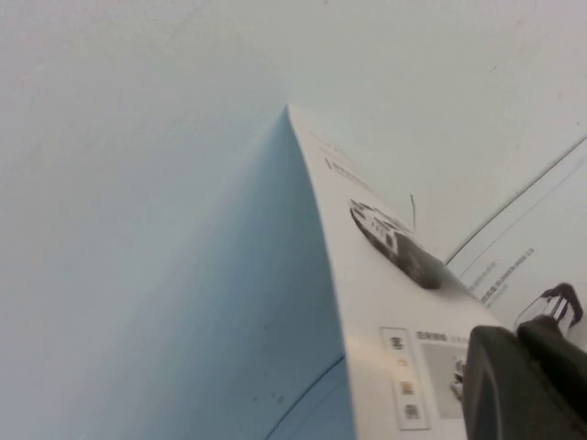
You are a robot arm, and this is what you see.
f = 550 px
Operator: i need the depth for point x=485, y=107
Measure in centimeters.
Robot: 30.4
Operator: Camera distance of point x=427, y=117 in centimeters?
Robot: 28.7
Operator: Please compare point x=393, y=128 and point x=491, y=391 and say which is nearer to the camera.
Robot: point x=491, y=391
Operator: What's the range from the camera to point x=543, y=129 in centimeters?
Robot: 34.3
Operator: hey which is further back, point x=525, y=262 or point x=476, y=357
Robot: point x=525, y=262
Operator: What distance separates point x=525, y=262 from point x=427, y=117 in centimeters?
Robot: 16.9
